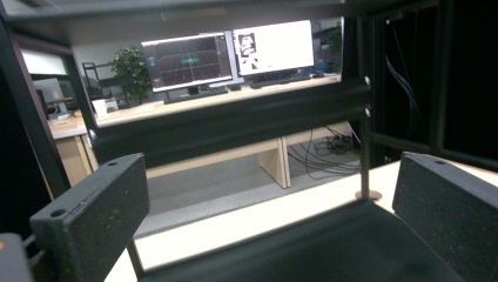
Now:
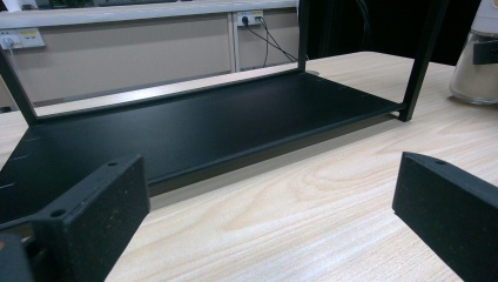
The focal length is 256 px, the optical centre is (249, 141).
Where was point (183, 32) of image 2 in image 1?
hidden
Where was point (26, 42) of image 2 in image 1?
hidden
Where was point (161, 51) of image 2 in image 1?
hidden
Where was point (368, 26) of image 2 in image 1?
[413, 100]
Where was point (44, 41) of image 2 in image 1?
hidden
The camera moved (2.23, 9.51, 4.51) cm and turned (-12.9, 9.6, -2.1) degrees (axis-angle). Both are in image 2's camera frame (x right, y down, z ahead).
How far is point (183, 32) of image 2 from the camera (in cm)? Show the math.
Match in image 1: hidden, so can't triangulate
Depth ~ 131.4 cm
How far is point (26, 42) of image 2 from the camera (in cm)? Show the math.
Match in image 1: hidden, so can't triangulate
Depth ~ 111.3 cm
